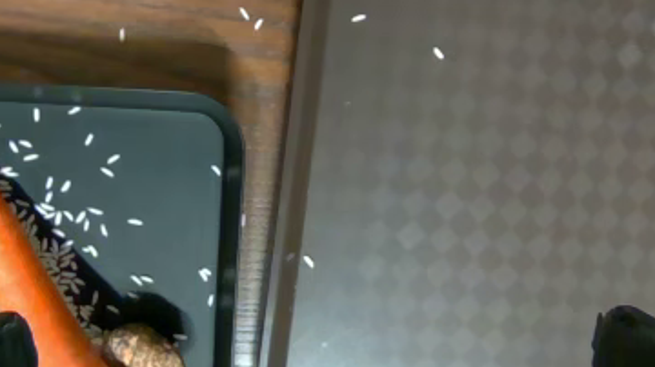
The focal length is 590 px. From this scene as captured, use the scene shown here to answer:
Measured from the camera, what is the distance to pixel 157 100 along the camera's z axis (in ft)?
0.915

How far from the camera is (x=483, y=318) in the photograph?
32.0 centimetres

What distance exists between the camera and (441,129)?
30.3cm

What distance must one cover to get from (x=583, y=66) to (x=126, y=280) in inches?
10.13

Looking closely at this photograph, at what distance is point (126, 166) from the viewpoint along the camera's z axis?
0.282m

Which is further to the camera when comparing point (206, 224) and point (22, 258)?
point (206, 224)

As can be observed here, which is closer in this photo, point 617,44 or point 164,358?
point 164,358

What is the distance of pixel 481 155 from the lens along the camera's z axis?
307 millimetres

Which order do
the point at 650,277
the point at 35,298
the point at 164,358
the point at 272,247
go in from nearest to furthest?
the point at 35,298 < the point at 164,358 < the point at 272,247 < the point at 650,277

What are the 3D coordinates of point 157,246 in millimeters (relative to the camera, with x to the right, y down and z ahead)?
(-83, 30, 290)

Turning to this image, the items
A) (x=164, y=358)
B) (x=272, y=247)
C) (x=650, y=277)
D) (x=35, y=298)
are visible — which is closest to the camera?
(x=35, y=298)

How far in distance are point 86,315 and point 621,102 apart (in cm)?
29.5

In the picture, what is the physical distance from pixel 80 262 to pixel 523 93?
0.237 meters

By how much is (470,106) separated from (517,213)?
0.062m

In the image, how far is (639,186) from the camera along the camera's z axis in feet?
1.059

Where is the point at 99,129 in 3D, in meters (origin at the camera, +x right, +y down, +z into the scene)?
(-0.109, -0.026, 0.278)

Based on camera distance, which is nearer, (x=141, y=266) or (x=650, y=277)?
(x=141, y=266)

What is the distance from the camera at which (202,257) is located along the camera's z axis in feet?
0.964

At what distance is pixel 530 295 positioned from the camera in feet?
1.056

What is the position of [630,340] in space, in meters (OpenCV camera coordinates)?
(0.044, 0.023, 0.089)

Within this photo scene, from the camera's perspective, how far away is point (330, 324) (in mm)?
308

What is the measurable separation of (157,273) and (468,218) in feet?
0.523

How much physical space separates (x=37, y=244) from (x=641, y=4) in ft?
1.086
